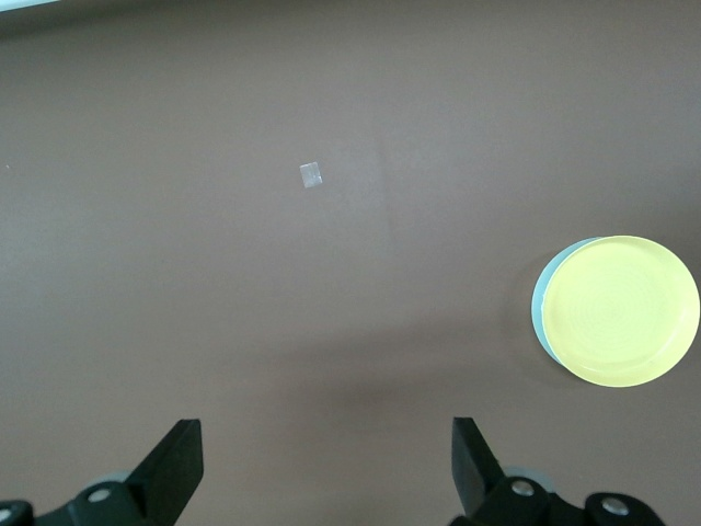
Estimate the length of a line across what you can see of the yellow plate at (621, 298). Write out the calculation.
Physical size ≈ 18.8 cm
Edge pixels: (621, 236), (621, 386)
Apparent size = 386 - 236 = 150 px
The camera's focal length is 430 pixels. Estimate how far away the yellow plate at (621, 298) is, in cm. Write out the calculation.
Depth = focal length · physical size / apparent size = 430 · 18.8 / 150 = 53.9 cm
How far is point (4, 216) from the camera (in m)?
0.582
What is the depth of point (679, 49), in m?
0.506
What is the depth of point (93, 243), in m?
0.577
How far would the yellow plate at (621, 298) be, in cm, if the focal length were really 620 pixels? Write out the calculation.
Depth = focal length · physical size / apparent size = 620 · 18.8 / 150 = 77.7 cm
